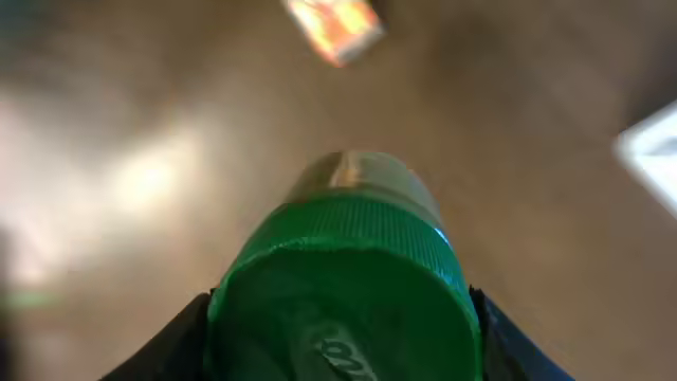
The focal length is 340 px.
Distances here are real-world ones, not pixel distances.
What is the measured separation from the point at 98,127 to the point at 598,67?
485 millimetres

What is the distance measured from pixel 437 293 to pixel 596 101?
0.843 ft

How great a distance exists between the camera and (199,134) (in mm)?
346

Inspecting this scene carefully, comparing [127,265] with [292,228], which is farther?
[127,265]

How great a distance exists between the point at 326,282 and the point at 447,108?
240 mm

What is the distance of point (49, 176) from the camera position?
401 millimetres

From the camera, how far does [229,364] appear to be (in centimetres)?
8.0

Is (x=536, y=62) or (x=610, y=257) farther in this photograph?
(x=536, y=62)

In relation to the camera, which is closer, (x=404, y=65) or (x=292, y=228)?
(x=292, y=228)

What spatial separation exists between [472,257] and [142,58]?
0.399 meters

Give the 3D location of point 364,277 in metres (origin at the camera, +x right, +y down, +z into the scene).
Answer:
(0.006, 0.019, 0.073)

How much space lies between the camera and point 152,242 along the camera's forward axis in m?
0.343

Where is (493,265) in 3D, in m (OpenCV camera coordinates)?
(0.116, 0.055, 0.251)

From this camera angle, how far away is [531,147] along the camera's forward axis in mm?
255

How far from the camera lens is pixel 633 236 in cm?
22.9

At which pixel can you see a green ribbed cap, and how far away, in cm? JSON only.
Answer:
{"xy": [344, 286], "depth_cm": 7.4}

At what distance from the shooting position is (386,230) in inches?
3.06

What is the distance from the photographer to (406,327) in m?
0.075
